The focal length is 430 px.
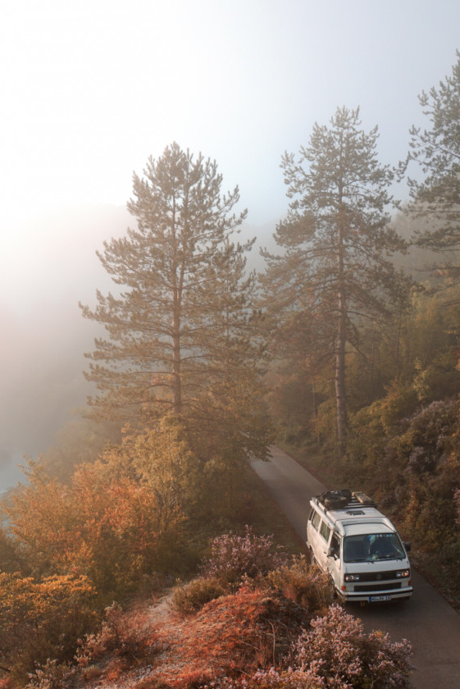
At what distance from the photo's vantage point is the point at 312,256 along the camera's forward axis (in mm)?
22522

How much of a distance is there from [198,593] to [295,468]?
1644 centimetres

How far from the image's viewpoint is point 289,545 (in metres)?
14.8

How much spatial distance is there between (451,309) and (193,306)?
15239 millimetres

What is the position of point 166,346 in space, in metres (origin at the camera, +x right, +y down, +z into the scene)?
(-2.86, 0.10, 19.42)

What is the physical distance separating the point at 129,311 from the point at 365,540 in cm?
1306

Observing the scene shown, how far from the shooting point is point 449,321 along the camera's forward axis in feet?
80.1

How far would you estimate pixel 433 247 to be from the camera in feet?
68.2

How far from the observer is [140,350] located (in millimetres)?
18734

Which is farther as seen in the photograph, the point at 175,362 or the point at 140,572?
the point at 175,362

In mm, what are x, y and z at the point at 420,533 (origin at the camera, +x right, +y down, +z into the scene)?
(5965, 5929, 13061)

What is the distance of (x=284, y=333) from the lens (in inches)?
862

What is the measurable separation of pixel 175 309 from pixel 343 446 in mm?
11223

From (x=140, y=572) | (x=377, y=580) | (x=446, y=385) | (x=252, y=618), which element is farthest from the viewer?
(x=446, y=385)

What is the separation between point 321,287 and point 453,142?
29.1 feet

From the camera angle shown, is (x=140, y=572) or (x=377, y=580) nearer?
(x=377, y=580)

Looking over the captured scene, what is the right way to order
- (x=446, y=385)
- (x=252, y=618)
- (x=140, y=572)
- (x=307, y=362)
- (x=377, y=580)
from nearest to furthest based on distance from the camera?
(x=252, y=618) → (x=377, y=580) → (x=140, y=572) → (x=446, y=385) → (x=307, y=362)

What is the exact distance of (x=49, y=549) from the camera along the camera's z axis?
525 inches

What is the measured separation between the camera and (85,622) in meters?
10.2

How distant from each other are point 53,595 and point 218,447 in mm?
8444

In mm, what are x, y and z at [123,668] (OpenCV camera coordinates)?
(-2017, 6121, 7915)

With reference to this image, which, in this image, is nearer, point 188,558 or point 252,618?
point 252,618

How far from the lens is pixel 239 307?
18971 millimetres
